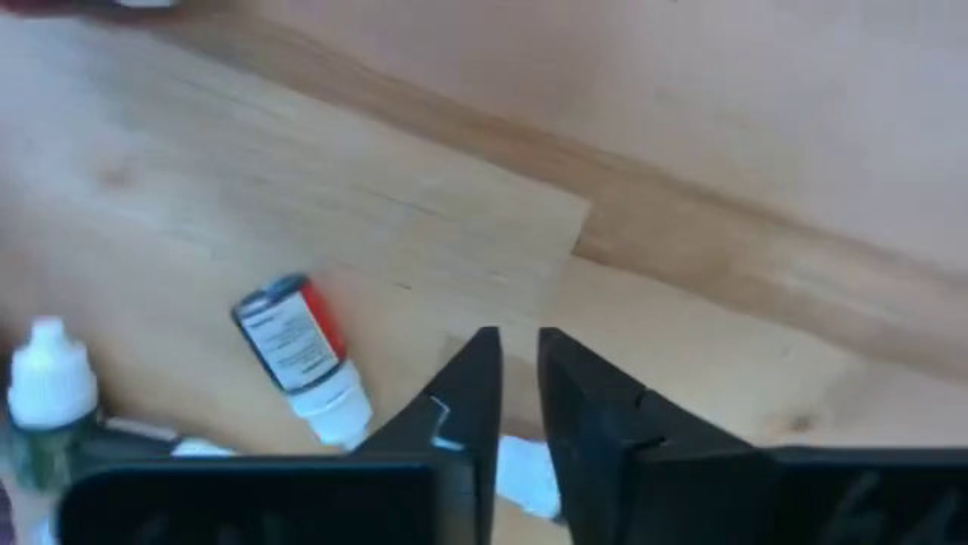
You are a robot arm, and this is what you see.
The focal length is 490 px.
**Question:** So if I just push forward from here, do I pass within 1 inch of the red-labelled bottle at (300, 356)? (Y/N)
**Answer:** N

